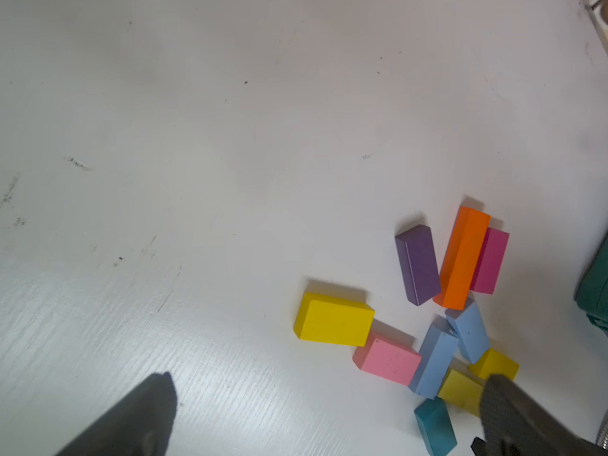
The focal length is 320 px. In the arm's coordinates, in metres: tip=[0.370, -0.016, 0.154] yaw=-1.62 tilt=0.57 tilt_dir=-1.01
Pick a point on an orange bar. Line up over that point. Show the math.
Orange bar: at (463, 257)
Spot straight below the gripper: (232, 259)
Gap right in the image ≈ 0.201 m
Gap up in the image ≈ -0.022 m
Image right, in the arm's axes = (cos(yaw), sin(yaw)) = (cos(-1.62), sin(-1.62)) = (-0.049, -0.999)
Image up, in the arm's axes = (-sin(yaw), cos(yaw)) = (0.999, -0.049)
Move = gap right × image right + gap up × image up = 0.201 × (-0.049, -0.999) + (-0.022) × (0.999, -0.049) = (-0.032, -0.200) m
New position = tip + move = (0.370, -0.016) + (-0.032, -0.200) = (0.338, -0.216) m
Distance to move = √((-0.032)² + (-0.200)²) = 0.203 m
Lined up to begin with (within 0.02 m)? 0.203 ≥ 0.02, so no
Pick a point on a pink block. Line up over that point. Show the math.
Pink block: at (390, 357)
Spot straight below the gripper: (232, 259)
Gap right in the image ≈ 0.123 m
Gap up in the image ≈ -0.095 m
Image right, in the arm's axes = (cos(yaw), sin(yaw)) = (cos(-1.62), sin(-1.62)) = (-0.049, -0.999)
Image up, in the arm's axes = (-sin(yaw), cos(yaw)) = (0.999, -0.049)
Move = gap right × image right + gap up × image up = 0.123 × (-0.049, -0.999) + (-0.095) × (0.999, -0.049) = (-0.101, -0.118) m
New position = tip + move = (0.370, -0.016) + (-0.101, -0.118) = (0.269, -0.134) m
Distance to move = √((-0.101)² + (-0.118)²) = 0.155 m
Lined up to begin with (within 0.02 m)? 0.155 ≥ 0.02, so no
